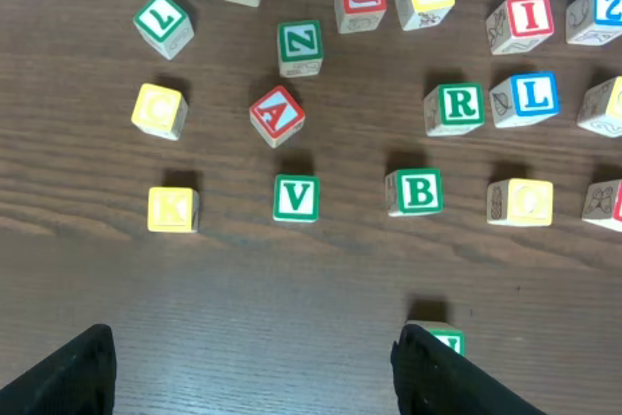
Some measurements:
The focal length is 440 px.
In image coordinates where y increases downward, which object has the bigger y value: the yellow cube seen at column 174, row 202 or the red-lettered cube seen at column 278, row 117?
the yellow cube
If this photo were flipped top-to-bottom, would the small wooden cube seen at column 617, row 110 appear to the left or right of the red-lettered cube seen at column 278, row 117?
right
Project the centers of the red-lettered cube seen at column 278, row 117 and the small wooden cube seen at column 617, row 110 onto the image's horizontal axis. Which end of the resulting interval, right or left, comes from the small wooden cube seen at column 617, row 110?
right
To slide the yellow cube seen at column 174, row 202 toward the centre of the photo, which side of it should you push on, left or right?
left
